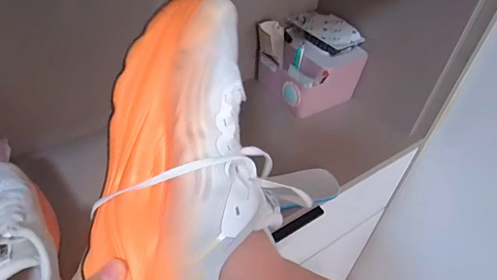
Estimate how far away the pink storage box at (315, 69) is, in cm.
70.0
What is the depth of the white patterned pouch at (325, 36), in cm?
69.2
